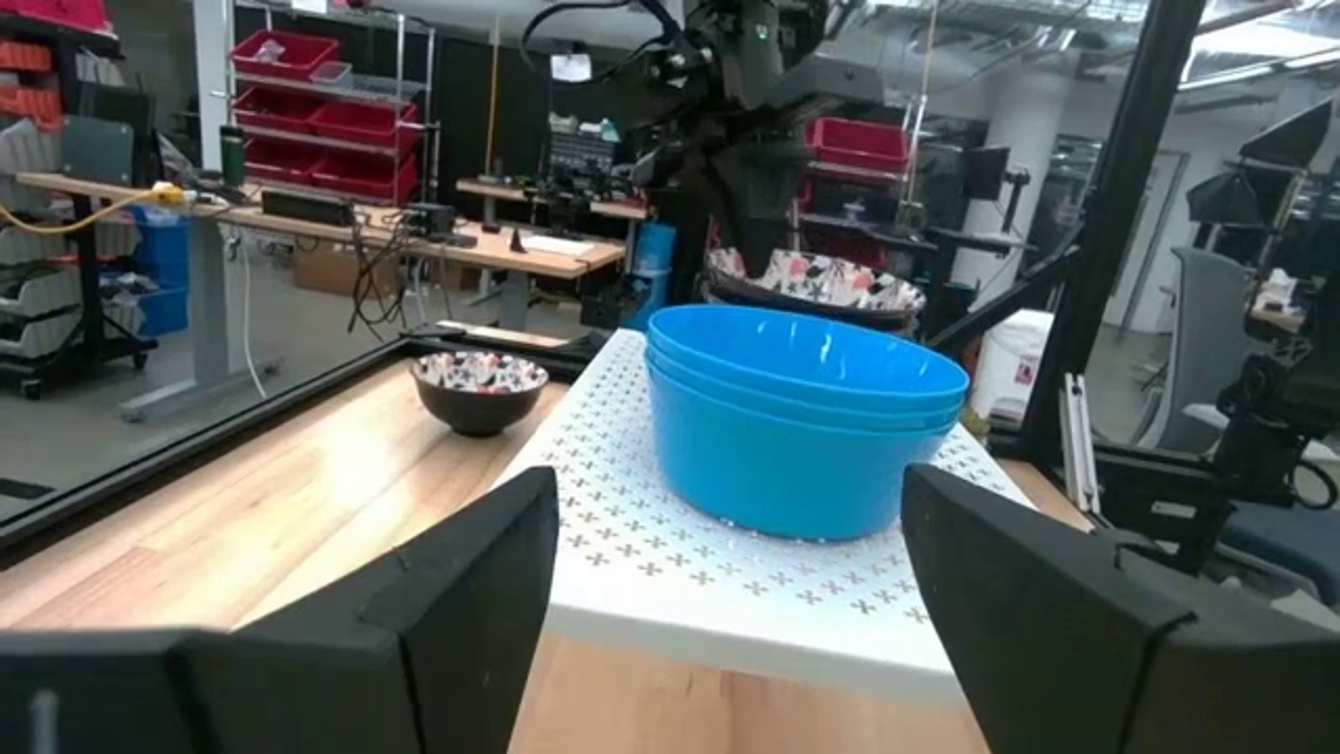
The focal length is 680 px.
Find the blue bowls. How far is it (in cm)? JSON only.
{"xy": [800, 422], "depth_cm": 20.8}
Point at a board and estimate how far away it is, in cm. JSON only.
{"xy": [733, 577], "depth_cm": 21.0}
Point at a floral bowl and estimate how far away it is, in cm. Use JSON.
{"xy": [821, 277], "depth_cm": 42.3}
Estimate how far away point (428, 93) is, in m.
4.133
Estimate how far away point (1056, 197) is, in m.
4.576
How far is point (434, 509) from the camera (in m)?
0.475
